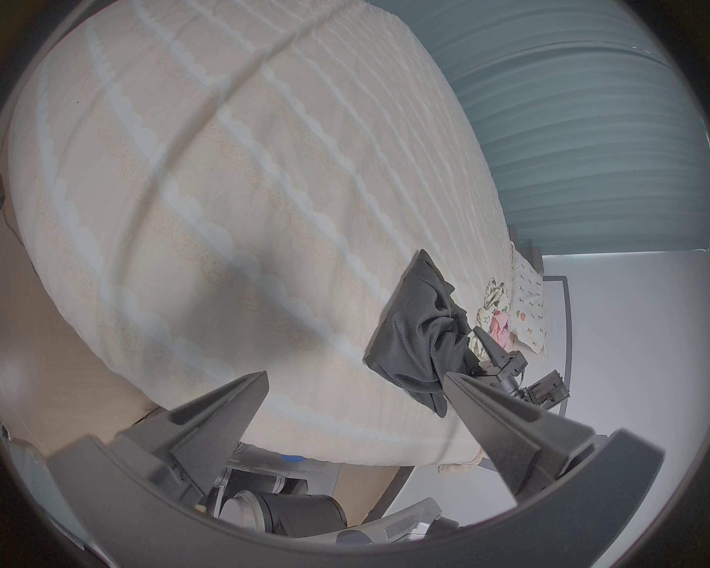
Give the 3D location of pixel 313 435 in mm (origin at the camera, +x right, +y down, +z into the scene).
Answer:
(-42, 154, 162)

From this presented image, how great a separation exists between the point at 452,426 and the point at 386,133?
2.236 feet

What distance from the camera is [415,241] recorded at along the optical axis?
10.95 inches

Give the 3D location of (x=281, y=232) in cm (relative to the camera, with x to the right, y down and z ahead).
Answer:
(-6.1, -4.4, 15.1)

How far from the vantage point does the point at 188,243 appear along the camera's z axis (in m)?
0.104

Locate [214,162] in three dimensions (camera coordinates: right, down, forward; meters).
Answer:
(-0.108, -0.094, 0.112)

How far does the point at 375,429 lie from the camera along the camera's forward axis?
21.9 centimetres

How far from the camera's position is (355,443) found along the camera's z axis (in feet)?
0.645

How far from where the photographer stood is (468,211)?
0.478 m

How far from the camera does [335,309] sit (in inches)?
7.27

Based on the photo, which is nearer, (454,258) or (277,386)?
(277,386)

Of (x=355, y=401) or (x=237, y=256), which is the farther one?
(x=355, y=401)

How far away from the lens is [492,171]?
3.753ft

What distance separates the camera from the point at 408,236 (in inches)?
10.55

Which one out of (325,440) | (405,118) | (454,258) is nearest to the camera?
(325,440)

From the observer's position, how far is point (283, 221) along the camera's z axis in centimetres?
15.2

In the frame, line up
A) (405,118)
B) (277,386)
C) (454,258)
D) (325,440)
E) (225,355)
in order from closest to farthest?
(225,355)
(277,386)
(325,440)
(405,118)
(454,258)

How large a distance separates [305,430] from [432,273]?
246 millimetres

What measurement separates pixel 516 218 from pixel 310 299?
77.14 inches

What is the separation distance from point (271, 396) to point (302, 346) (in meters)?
0.051

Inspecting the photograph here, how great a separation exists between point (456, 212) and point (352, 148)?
325 mm

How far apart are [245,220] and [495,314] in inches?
27.03

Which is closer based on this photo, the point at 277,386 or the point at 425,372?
the point at 277,386
